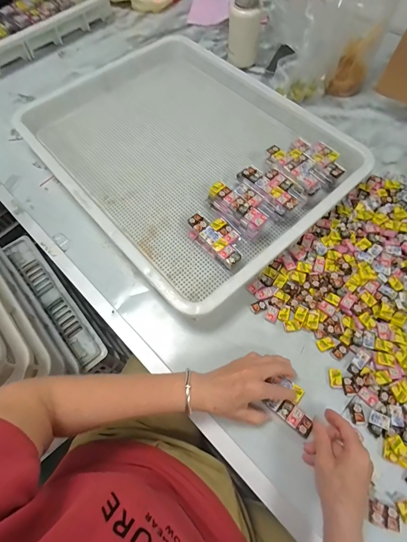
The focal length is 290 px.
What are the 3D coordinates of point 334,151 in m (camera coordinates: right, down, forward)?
(0.262, -0.239, 0.579)

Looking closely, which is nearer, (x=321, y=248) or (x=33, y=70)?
(x=321, y=248)

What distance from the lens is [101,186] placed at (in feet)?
1.957

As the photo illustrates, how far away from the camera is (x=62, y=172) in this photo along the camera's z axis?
0.582m

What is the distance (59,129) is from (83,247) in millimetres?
317

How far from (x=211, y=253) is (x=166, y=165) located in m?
0.246

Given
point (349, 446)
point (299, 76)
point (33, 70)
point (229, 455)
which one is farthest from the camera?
point (33, 70)

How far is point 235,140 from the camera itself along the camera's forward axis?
652 mm

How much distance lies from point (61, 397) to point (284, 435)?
300mm

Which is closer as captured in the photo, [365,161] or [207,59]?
[365,161]

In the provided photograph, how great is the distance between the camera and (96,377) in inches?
14.09

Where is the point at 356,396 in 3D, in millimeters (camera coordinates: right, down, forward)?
(229, 187, 434)

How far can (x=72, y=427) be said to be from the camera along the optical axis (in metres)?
0.326

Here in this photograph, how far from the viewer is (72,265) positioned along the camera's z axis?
54.7 centimetres

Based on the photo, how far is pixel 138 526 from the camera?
23.2 cm

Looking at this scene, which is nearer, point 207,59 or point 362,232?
point 362,232

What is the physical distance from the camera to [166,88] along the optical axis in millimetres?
728

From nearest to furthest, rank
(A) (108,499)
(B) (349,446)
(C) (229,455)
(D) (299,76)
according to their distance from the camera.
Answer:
(A) (108,499) → (B) (349,446) → (C) (229,455) → (D) (299,76)

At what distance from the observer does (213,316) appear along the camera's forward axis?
49.5cm

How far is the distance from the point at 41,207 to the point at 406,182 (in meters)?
0.769

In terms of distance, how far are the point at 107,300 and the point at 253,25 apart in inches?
30.29

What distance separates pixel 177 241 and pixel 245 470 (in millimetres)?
373

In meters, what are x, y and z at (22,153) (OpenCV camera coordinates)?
(-0.425, -0.278, 0.683)
